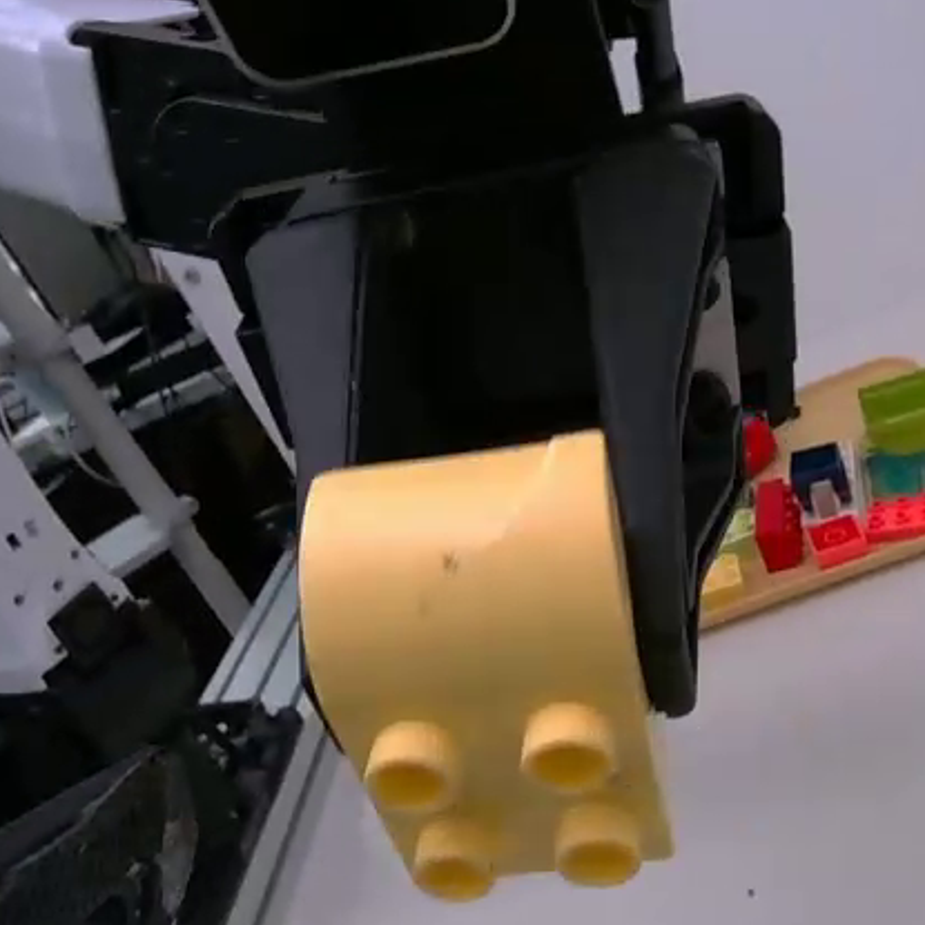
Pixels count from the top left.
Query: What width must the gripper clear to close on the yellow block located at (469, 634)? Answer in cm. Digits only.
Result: 3.1
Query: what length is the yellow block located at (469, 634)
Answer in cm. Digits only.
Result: 4.6
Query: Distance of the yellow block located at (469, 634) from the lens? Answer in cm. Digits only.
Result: 8.4
